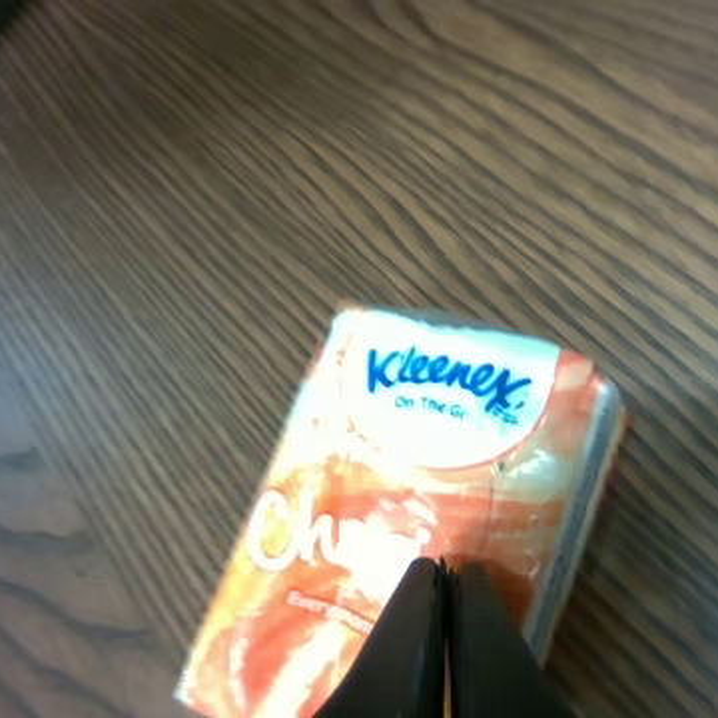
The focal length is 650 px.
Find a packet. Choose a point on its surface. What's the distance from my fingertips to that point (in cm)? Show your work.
Where the fingertips would meet: at (452, 594), depth ≈ 9.5 cm
Packet: at (447, 445), depth ≈ 10.2 cm
Forward = object depth - fingertip depth = 10.2 - 9.5 = 0.7 cm
Right of the fingertips ≈ -0.1 cm
Down from the fingertips ≈ -2.1 cm
Distance = √(forward² + right² + down²) = √(0.7² + (-0.1)² + (-2.1)²) = 2.2 cm
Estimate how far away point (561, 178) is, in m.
0.141
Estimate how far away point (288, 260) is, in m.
0.159
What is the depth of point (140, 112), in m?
0.196
